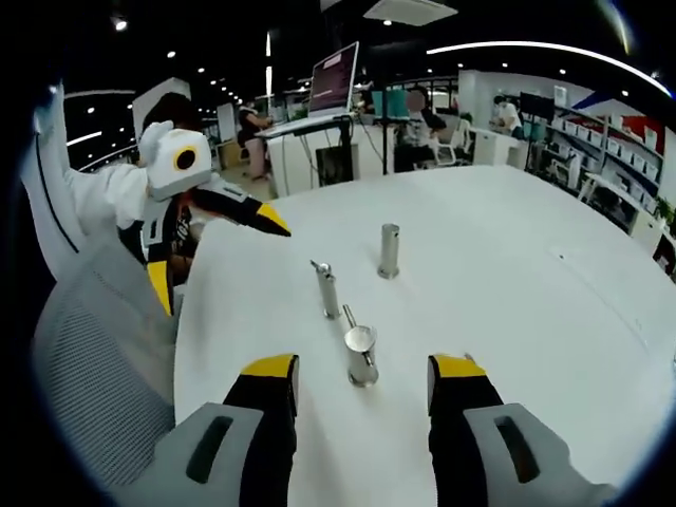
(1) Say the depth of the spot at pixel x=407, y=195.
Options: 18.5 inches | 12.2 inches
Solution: 18.5 inches
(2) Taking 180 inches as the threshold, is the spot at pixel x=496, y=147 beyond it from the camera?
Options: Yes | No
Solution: No
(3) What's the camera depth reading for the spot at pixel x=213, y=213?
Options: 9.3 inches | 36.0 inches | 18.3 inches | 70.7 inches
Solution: 9.3 inches
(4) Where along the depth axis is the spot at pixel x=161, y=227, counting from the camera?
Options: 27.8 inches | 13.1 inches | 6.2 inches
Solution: 6.2 inches
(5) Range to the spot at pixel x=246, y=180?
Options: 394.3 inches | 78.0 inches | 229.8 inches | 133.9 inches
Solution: 133.9 inches
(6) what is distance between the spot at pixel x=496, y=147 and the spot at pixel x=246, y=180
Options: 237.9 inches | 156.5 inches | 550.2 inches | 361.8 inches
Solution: 156.5 inches
